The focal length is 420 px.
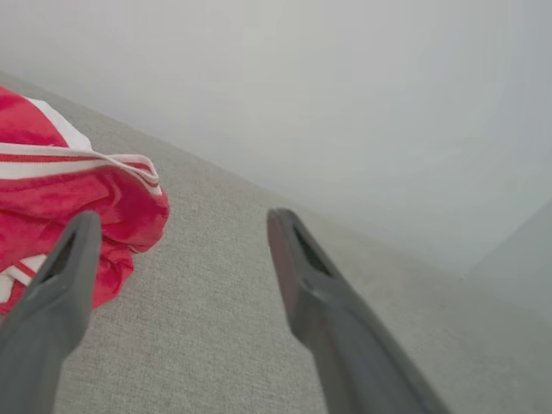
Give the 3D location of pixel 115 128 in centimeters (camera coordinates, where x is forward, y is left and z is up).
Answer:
(39.2, 15.7, 7.6)

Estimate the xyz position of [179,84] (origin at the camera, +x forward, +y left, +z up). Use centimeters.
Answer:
(54.4, 12.8, 16.4)

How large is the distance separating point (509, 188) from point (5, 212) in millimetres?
795

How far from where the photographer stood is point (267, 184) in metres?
0.676

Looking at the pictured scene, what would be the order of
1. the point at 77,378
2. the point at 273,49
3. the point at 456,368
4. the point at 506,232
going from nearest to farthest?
the point at 77,378 < the point at 456,368 < the point at 273,49 < the point at 506,232

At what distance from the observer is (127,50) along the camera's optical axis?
501mm

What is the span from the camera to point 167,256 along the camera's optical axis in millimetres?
302

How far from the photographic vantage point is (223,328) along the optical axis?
0.285 m

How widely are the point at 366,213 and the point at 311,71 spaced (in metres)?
0.282

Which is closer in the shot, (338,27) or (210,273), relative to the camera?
(210,273)

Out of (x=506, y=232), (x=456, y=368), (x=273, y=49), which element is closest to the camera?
(x=456, y=368)

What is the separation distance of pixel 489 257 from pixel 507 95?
35.4cm

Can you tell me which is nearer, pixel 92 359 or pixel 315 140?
pixel 92 359

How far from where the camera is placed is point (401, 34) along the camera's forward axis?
1.873ft

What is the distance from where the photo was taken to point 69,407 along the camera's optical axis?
19.6 centimetres

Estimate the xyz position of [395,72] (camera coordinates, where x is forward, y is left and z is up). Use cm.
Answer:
(60.3, -16.0, 18.4)

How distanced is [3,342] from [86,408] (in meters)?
0.163

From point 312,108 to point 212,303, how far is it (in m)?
0.388

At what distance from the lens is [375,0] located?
53.4 centimetres

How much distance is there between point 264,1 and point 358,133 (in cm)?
24.5

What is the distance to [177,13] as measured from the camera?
0.488 m

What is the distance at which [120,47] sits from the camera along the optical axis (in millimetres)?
497

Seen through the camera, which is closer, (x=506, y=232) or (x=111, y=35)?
(x=111, y=35)
